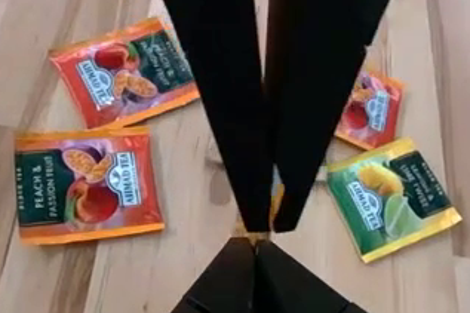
the orange-red tea packet at <85, 183> grasp width (cm): 7.3
the orange-red tea packet at <85, 183> observed depth (cm): 26.5
